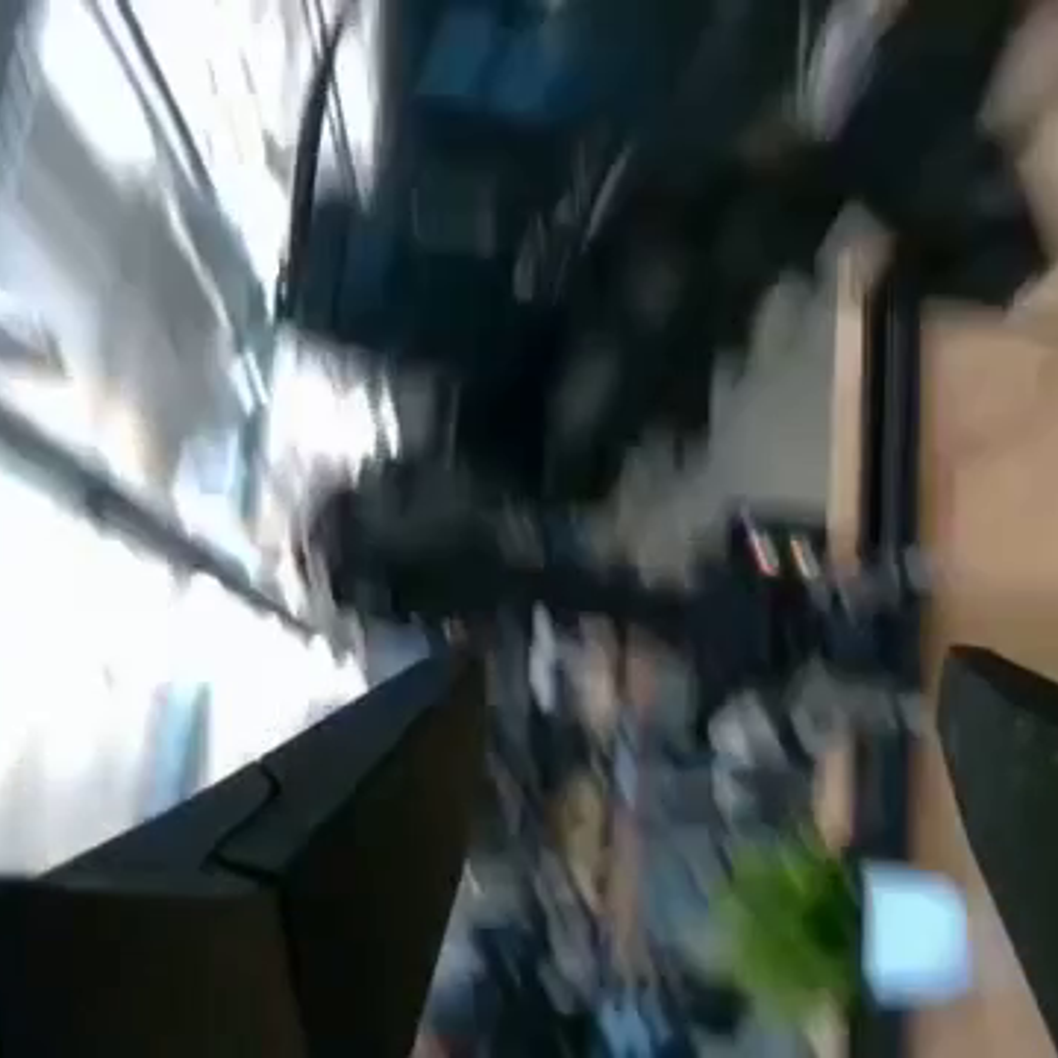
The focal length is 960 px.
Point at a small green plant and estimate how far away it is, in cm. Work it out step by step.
Pixel: (792, 900)
Endpoints: (727, 943), (860, 916)
Size in the image = √((860 − 727)² + (943 − 916)²) = 136 px
Actual size ≈ 8.4 cm
Depth = focal length × actual size / size in the image = 960 × 8.4 / 136 = 59.3 cm
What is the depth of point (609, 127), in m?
0.213
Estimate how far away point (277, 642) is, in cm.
418.4
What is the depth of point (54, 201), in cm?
333.4
